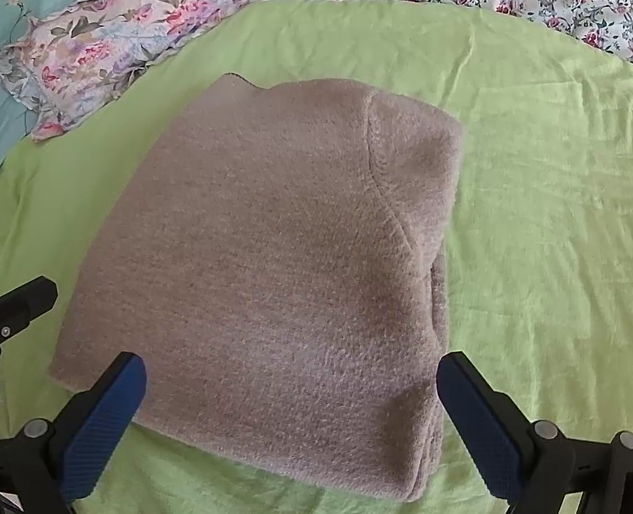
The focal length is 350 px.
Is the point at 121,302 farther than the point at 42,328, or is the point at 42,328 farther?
the point at 42,328

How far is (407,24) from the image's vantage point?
39.6 centimetres

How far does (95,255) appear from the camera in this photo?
8.20 inches

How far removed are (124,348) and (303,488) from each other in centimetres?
13.0

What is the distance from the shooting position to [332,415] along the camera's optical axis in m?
0.156

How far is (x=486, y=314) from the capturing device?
0.212m

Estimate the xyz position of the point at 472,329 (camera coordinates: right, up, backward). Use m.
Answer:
(0.102, -0.046, -0.209)

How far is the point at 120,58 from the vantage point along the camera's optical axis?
46.1cm

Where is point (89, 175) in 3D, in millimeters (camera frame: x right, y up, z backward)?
(-285, 104, -369)

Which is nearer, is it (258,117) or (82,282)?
(82,282)

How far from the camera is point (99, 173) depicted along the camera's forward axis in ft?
1.197

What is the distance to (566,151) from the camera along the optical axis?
0.273m

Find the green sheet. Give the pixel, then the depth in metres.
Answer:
(579,249), 0.223 metres

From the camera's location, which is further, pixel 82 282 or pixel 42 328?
pixel 42 328

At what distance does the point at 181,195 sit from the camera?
0.697 ft

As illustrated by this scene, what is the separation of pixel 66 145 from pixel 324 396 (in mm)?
539

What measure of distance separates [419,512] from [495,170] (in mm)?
266

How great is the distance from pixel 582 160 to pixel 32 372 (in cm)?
55.3
